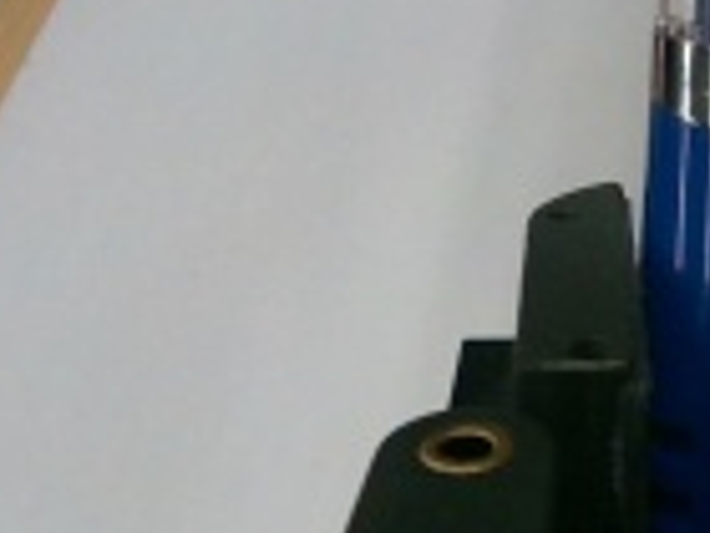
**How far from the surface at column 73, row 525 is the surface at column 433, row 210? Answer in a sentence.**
That's roughly 13.6 centimeters.

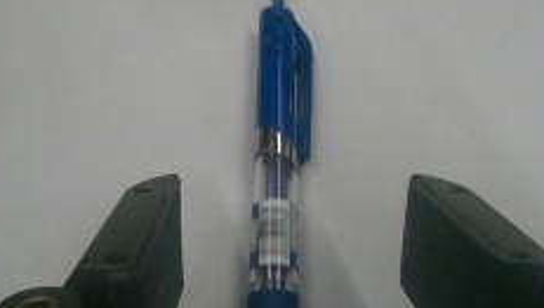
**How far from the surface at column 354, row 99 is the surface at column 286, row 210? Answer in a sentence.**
That's roughly 4.6 centimeters.

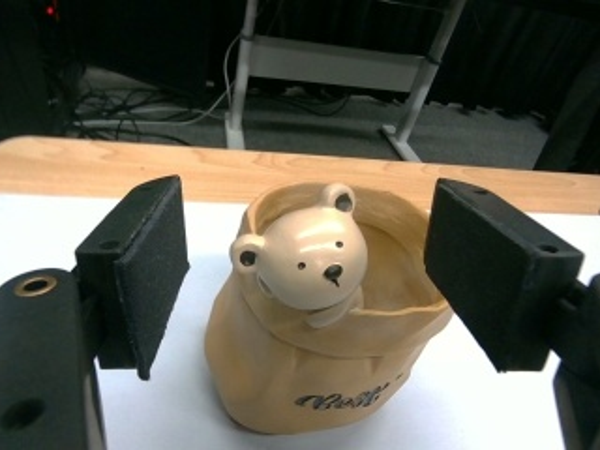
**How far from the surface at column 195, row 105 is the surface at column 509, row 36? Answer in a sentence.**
That's roughly 160.8 centimeters.

